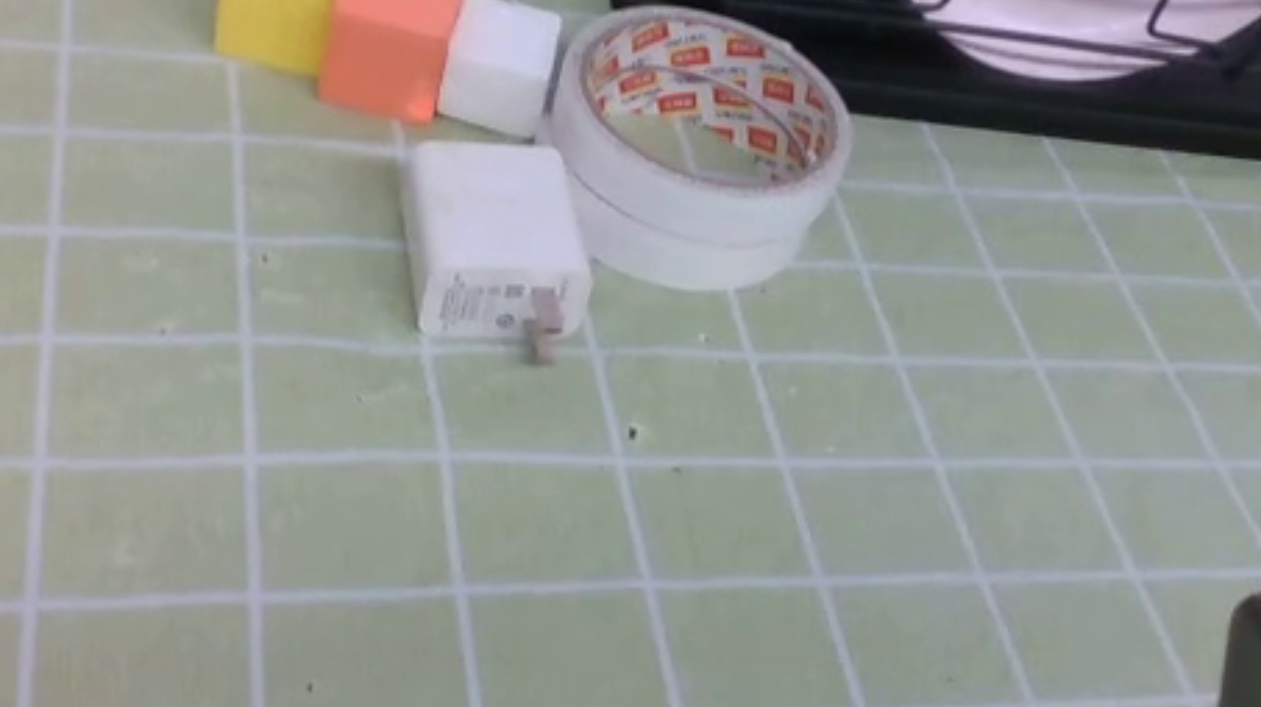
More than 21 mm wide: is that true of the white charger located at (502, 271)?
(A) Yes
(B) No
A

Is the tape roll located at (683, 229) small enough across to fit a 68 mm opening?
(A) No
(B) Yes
A

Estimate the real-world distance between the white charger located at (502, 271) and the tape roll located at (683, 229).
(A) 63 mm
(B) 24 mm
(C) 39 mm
A

